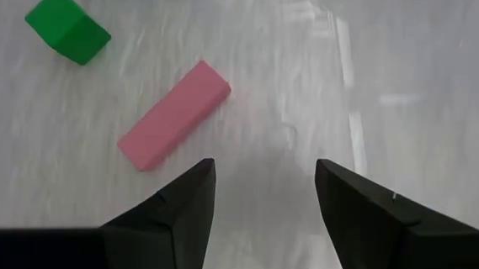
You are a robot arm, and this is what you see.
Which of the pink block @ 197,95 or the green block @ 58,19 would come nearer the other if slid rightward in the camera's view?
The green block.

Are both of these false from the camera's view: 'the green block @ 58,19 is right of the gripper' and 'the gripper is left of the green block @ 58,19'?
Yes.

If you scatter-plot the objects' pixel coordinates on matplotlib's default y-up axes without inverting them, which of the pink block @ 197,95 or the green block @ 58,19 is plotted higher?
The pink block.

